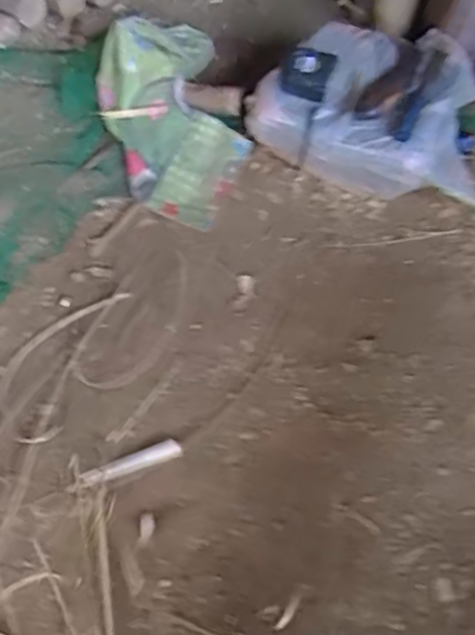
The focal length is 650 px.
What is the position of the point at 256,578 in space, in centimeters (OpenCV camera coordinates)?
(2.4, 30.4, 78.8)

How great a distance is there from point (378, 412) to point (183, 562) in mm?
310

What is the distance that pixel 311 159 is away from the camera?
1.021 metres

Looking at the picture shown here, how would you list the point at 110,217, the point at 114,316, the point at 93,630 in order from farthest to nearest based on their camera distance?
the point at 110,217, the point at 114,316, the point at 93,630

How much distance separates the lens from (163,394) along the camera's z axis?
2.917 feet

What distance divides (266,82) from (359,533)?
0.674 metres

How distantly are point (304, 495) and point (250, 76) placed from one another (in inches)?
30.40

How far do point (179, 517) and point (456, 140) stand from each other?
2.444 feet

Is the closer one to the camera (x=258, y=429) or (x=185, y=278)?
(x=258, y=429)

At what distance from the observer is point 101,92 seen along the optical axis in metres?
1.032

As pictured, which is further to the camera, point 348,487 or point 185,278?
point 185,278

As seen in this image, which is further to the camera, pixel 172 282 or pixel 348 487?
pixel 172 282

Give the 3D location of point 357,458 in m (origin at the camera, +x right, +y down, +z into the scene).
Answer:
(0.158, 0.182, 0.854)

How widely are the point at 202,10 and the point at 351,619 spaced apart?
1.074 meters

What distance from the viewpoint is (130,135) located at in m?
1.039

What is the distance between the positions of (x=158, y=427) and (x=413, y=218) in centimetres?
51.4

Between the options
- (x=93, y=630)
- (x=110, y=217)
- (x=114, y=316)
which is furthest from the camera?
(x=110, y=217)

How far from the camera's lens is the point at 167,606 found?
77.9 cm

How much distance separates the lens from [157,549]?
0.803 metres

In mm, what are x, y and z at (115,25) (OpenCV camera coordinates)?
(-191, -458, 988)

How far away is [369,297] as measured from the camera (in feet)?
3.155

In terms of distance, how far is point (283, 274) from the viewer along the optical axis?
976 mm

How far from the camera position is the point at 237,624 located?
766mm
